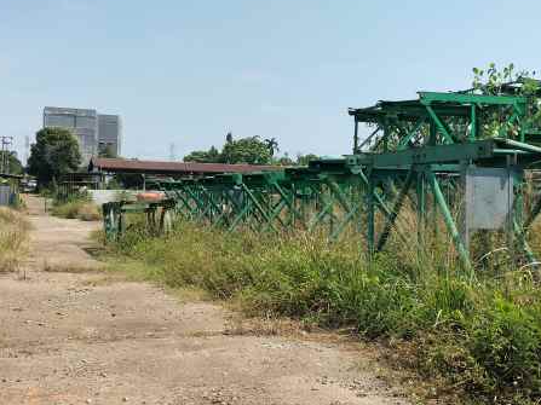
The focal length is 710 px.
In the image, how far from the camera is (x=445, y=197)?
8.11 meters

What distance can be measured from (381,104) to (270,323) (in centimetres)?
430

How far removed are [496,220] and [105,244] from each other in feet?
40.7

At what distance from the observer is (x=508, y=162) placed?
20.1 ft

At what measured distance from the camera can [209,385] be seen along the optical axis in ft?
15.4

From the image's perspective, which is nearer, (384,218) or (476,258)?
(476,258)

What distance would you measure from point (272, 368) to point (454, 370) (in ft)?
4.25

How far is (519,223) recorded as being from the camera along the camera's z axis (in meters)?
6.19

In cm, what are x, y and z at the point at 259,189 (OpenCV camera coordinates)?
(-21, -26, 1407)

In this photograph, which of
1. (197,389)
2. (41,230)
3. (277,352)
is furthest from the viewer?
(41,230)

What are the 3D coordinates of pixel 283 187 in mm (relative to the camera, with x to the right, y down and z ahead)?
(241, -263, 12963)

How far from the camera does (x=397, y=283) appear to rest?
6.11 metres

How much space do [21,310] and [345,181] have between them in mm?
5066

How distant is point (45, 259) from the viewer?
45.3 feet

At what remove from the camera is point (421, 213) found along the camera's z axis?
22.3 ft

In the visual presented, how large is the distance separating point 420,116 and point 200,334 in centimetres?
568

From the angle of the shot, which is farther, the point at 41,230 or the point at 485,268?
the point at 41,230

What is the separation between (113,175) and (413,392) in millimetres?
51686

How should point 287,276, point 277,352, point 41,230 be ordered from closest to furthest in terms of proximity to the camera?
1. point 277,352
2. point 287,276
3. point 41,230

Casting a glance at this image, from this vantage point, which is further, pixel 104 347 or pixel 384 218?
pixel 384 218

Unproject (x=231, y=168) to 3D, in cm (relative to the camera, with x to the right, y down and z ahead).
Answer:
(-251, -219, 4619)

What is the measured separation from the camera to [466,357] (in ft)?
14.7

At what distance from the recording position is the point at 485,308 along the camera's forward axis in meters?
4.69
